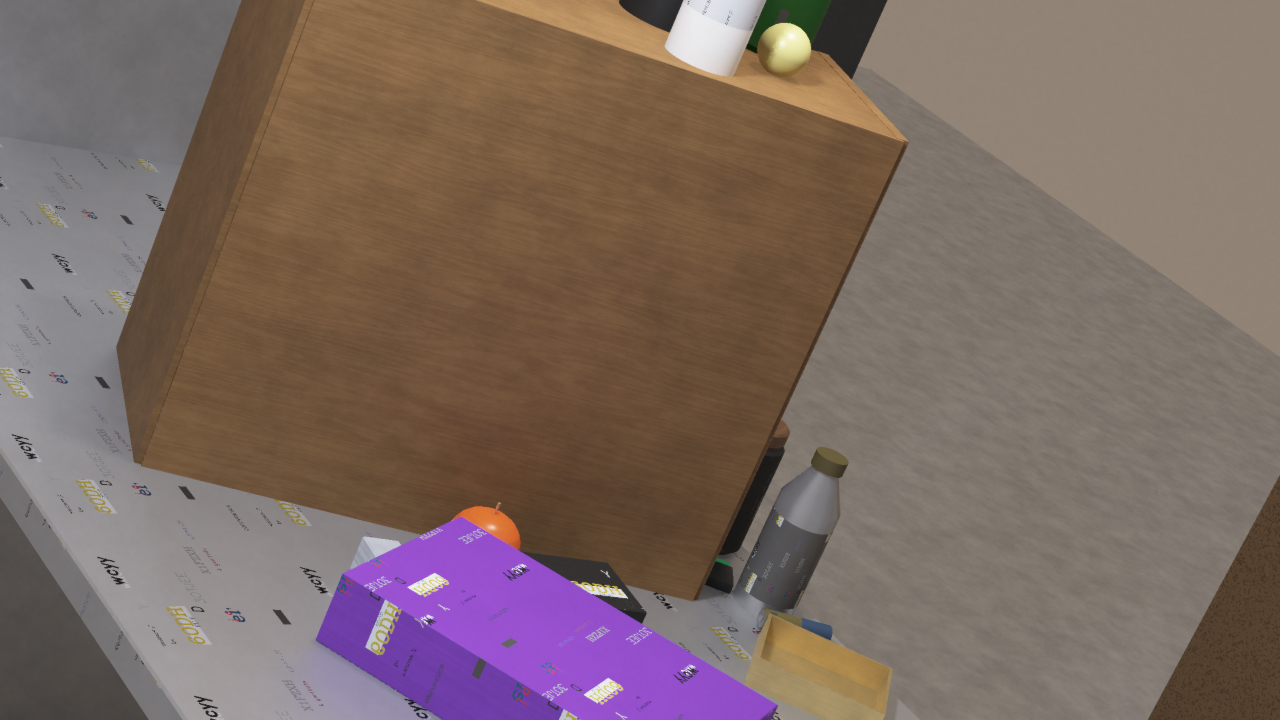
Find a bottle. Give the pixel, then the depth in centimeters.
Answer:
(793, 537), 222.4 centimeters

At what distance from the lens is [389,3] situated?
1928 millimetres

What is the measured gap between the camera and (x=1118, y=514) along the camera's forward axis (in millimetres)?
5333

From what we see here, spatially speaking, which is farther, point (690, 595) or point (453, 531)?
point (690, 595)

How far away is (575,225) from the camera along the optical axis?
2.045 m

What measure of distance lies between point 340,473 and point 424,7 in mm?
395

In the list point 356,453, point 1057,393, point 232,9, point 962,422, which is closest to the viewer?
point 356,453

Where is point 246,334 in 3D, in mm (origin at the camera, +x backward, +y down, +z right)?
(-2016, -20, -306)

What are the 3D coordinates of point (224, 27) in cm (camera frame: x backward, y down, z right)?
(-265.4, -34.0, -42.5)

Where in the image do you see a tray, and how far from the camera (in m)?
[817,674], 2.186 m

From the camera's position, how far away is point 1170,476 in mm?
5713

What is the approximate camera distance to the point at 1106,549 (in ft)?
16.759

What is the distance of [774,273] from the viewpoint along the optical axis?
82.95 inches

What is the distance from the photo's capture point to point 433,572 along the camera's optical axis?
193.9 centimetres

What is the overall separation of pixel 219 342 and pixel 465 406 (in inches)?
8.18

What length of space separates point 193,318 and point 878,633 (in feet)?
8.020

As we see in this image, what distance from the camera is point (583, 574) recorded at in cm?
211.8

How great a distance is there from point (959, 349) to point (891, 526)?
4.182 ft

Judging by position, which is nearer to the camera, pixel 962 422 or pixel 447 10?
pixel 447 10
